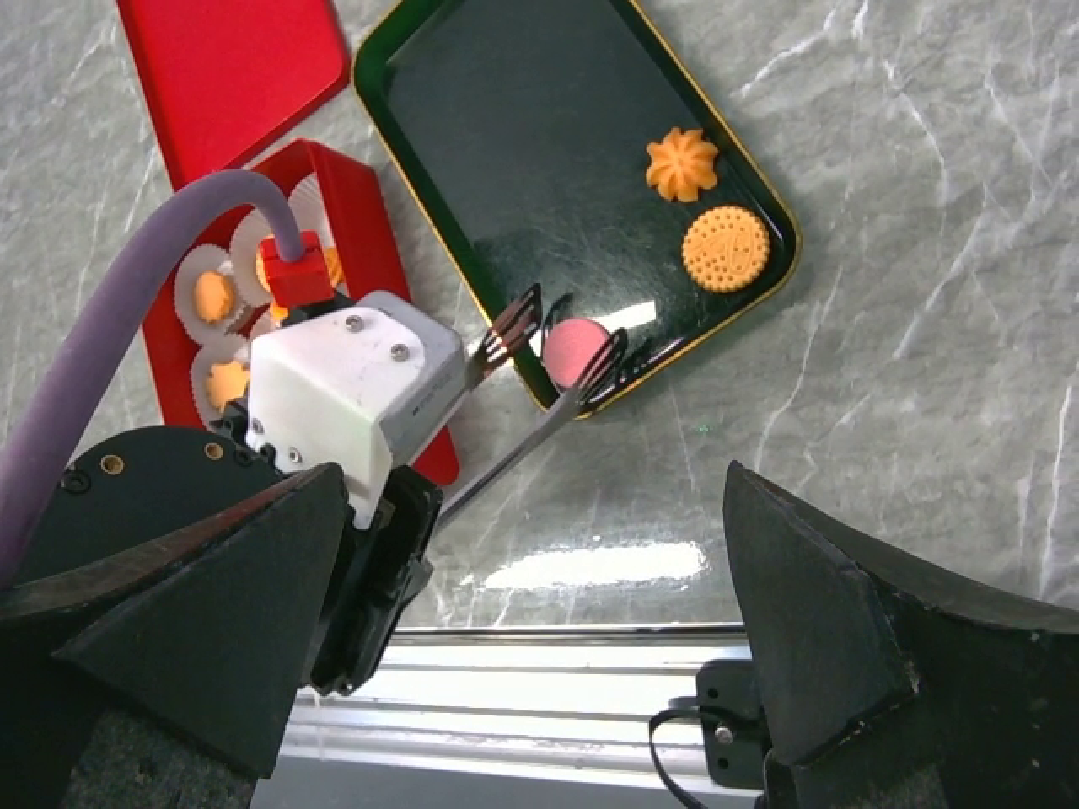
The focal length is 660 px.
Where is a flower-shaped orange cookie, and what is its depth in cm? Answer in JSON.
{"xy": [683, 159], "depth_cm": 38.0}
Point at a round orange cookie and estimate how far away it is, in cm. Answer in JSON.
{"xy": [725, 248], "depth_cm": 37.1}
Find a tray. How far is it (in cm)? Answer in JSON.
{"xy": [518, 110], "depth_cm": 43.6}
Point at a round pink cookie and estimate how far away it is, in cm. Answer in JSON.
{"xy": [575, 341], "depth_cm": 41.2}
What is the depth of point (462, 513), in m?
0.46
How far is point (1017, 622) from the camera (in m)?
0.06
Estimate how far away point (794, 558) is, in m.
0.10
